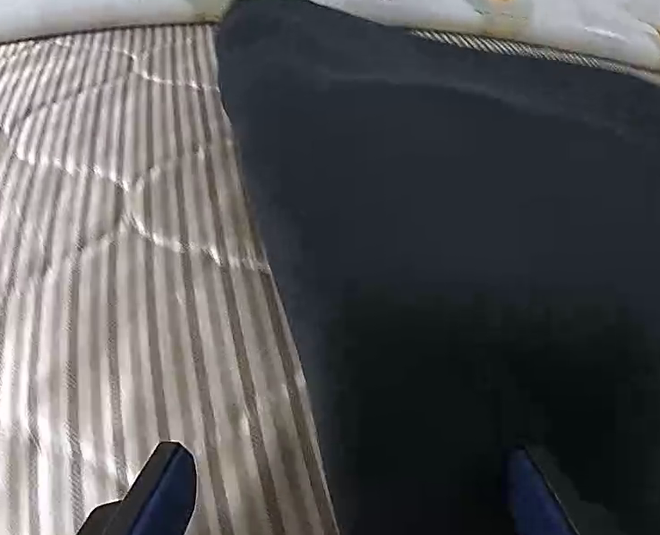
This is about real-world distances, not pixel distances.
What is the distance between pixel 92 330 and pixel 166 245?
0.052 m

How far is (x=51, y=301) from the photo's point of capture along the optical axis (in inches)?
7.93

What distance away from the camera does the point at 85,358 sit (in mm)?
187

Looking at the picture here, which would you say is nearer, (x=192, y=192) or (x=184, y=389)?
(x=184, y=389)

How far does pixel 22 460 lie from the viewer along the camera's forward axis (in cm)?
15.6

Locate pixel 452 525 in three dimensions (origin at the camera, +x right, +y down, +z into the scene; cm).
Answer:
(3.0, 6.3, 12.2)

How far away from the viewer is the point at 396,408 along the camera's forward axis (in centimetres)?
14.1

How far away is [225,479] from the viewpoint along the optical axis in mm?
164

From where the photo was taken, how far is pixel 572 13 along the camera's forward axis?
1.558 ft

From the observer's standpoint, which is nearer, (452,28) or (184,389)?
(184,389)

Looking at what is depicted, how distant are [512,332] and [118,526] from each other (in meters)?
0.122

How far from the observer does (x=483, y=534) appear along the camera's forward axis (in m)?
0.121

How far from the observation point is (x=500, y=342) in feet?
0.512

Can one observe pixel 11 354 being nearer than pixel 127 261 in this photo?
Yes

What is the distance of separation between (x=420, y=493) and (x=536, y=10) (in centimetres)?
48.1

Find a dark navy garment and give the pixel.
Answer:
[520,243]

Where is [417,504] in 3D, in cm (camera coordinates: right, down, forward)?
(2.1, 5.8, 12.6)

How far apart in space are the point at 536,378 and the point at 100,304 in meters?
0.161

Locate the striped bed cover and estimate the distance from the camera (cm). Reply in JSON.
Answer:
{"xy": [1, 270], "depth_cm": 20.8}
